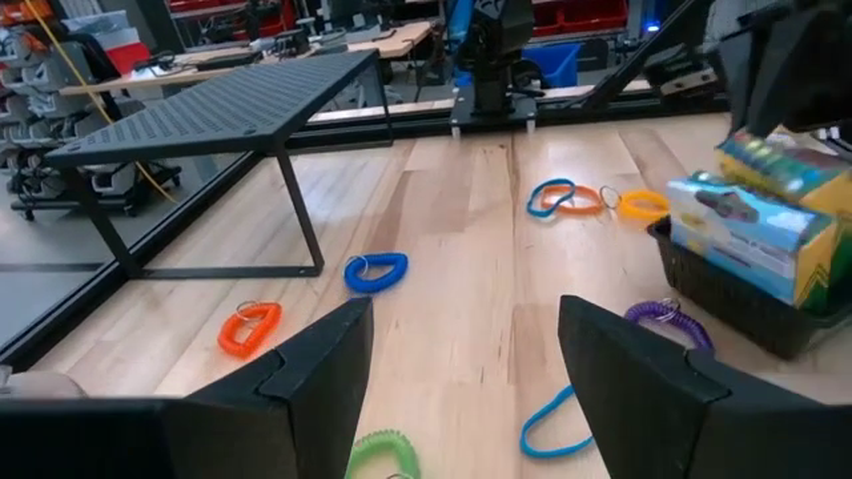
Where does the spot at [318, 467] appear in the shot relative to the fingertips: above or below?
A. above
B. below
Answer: B. below
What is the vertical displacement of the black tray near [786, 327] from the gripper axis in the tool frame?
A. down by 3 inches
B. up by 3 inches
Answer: A. down by 3 inches
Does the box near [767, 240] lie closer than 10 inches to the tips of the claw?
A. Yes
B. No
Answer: A. Yes
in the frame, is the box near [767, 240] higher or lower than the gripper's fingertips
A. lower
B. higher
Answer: B. higher
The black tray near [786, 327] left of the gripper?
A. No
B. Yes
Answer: A. No
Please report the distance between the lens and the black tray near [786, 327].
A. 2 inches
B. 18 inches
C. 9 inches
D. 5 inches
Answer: C. 9 inches
